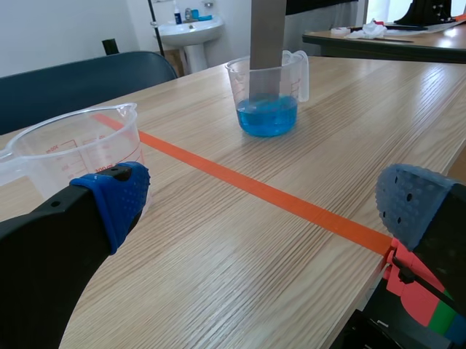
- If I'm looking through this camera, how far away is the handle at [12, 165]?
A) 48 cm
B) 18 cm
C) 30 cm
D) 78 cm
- B
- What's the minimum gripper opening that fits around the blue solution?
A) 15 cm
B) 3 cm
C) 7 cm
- C
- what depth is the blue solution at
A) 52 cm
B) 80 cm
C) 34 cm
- C
